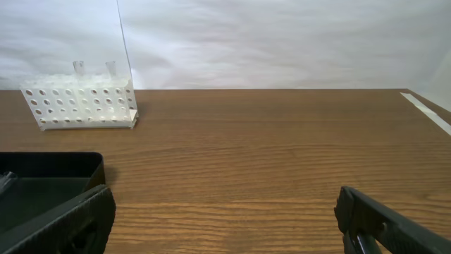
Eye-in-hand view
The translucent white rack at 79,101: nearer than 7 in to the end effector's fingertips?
no
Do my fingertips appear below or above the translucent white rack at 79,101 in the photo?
below
